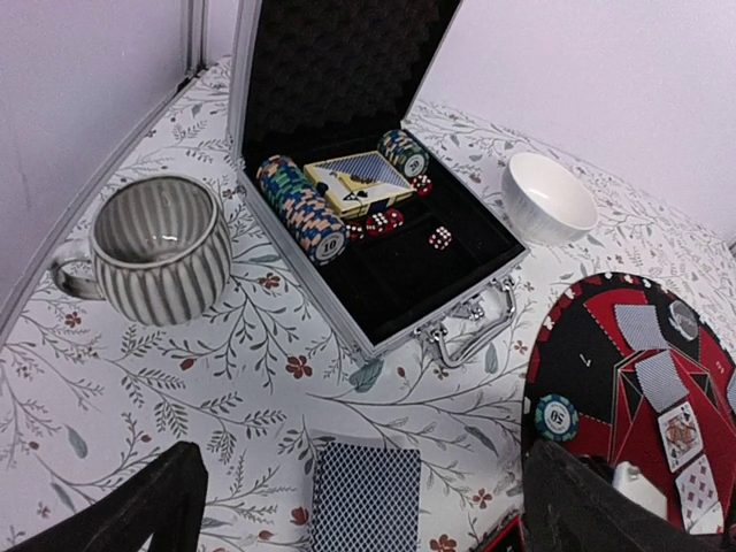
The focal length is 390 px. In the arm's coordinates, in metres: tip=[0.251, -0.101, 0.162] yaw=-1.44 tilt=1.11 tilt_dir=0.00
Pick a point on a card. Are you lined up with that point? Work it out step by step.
Card: at (679, 426)
Going straight down, the gripper lands at: (300, 501)
Gap right in the picture ≈ 0.393 m
Gap up in the picture ≈ 0.038 m
Picture right, in the arm's axes = (cos(yaw), sin(yaw)) = (cos(-1.44), sin(-1.44)) = (0.130, -0.991)
Picture up, in the arm's axes = (-sin(yaw), cos(yaw)) = (0.991, 0.130)
Move = gap right * picture right + gap up * picture up = 0.393 * (0.130, -0.991) + 0.038 * (0.991, 0.130) = (0.089, -0.385) m
Goal = tip + move = (0.251, -0.101) + (0.089, -0.385) = (0.340, -0.486) m
Length of the move = sqrt(0.089^2 + (-0.385)^2) = 0.395 m
Lined up (within 0.02 m)? 0.395 >= 0.02, so no
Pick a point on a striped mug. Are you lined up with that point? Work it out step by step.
Striped mug: at (159, 215)
Going straight down, the gripper lands at: (300, 501)
Gap right in the picture ≈ -0.127 m
Gap up in the picture ≈ 0.175 m
Picture right, in the arm's axes = (cos(yaw), sin(yaw)) = (cos(-1.44), sin(-1.44)) = (0.130, -0.991)
Picture up, in the arm's axes = (-sin(yaw), cos(yaw)) = (0.991, 0.130)
Move = gap right * picture right + gap up * picture up = -0.127 * (0.130, -0.991) + 0.175 * (0.991, 0.130) = (0.157, 0.149) m
Goal = tip + move = (0.251, -0.101) + (0.157, 0.149) = (0.408, 0.048) m
Length of the move = sqrt(0.157^2 + 0.149^2) = 0.216 m
Lined up (within 0.02 m)? 0.216 >= 0.02, so no
